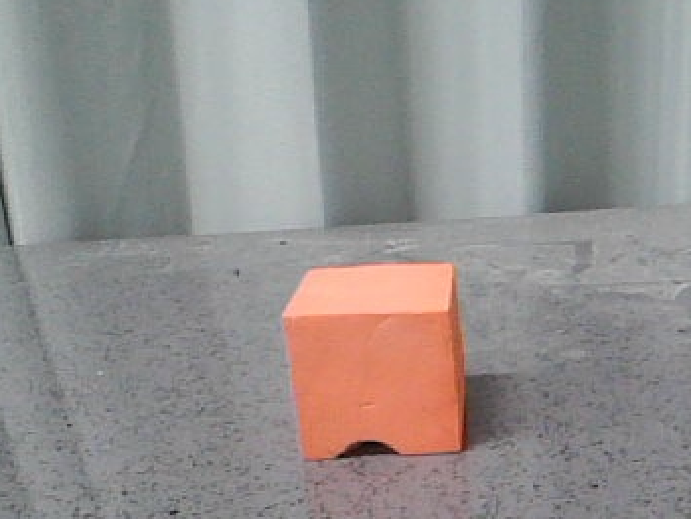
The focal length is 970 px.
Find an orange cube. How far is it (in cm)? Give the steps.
Position in the image: (374, 332)
Endpoints: (291, 364), (463, 355)
Size in pixels = sqrt((463 - 291)^2 + (364 - 355)^2) = 172 px
Actual size ≈ 6.4 cm
Depth = focal length * actual size / size in pixels = 970 * 6.4 / 172 = 36.1 cm
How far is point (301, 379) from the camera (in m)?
0.362
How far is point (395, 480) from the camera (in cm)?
35.8
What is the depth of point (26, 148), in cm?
69.1
